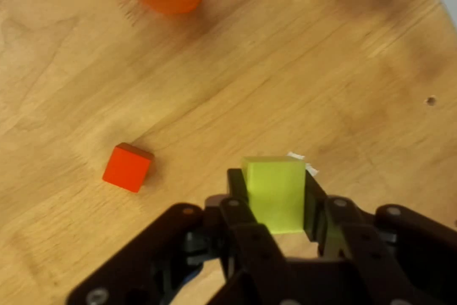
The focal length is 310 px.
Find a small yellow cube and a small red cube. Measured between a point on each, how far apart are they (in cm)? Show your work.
Small yellow cube: pixel (276, 195), depth ≈ 14.9 cm
Small red cube: pixel (128, 168), depth ≈ 26.4 cm
Difference across the image ≈ 10.2 cm
Depth difference = 26.4 − 14.9 = 11.5 cm
Distance = √(difference across the image² + depth difference²) = √(10.2² + 11.5²) = 15.4 cm
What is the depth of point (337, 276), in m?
0.089
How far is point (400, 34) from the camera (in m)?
0.289
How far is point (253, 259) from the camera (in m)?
0.087
